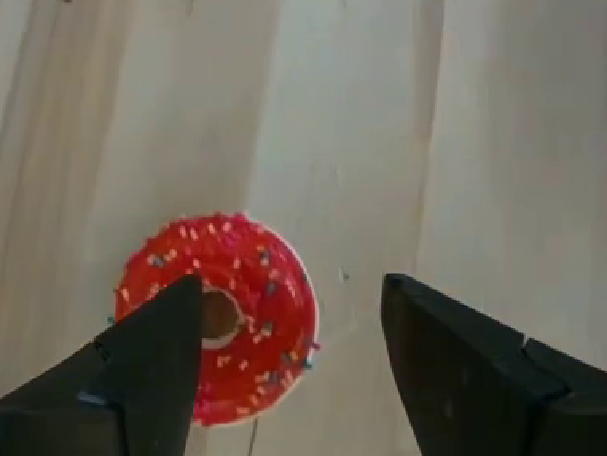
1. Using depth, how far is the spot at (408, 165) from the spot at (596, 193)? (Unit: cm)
Approximately 4.6 centimetres
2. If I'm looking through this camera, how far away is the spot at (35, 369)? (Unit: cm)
Approximately 13.2 centimetres
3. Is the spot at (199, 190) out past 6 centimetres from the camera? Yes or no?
Yes
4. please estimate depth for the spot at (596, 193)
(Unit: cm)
Approximately 13.5 centimetres
